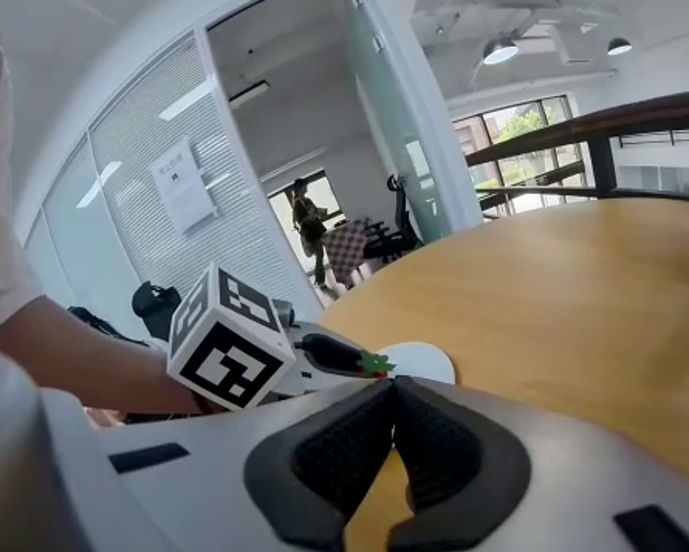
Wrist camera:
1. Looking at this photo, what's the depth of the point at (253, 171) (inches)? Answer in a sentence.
The point at (253, 171) appears at a camera distance of 47.3 in.
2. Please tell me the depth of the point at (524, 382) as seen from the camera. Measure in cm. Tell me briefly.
The point at (524, 382) is at a depth of 18.0 cm.
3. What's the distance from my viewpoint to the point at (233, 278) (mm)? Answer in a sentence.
Seen from the camera, the point at (233, 278) lies at a depth of 184 mm.
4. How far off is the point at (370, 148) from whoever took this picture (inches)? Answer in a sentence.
The range from the camera to the point at (370, 148) is 143.9 in.
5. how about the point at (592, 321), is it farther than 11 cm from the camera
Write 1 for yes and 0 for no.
1
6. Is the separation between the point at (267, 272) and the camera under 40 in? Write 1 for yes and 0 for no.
0
